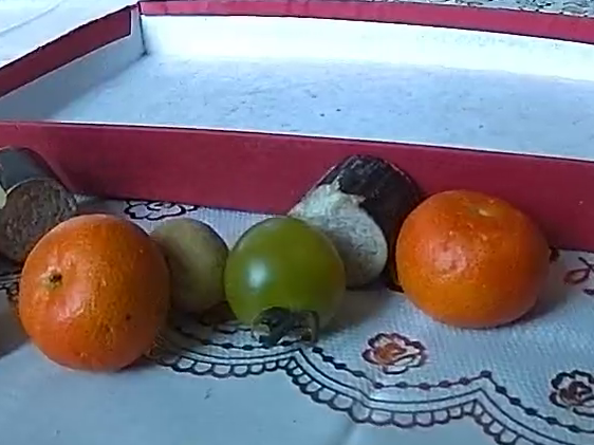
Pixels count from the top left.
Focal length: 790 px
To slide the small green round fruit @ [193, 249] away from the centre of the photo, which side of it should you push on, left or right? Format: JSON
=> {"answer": "right"}
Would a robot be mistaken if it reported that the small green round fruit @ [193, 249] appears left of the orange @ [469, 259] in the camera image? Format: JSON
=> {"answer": "no"}
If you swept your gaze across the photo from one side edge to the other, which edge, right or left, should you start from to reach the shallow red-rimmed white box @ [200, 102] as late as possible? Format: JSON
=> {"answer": "right"}
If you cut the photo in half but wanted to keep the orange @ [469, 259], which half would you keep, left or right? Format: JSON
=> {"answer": "right"}
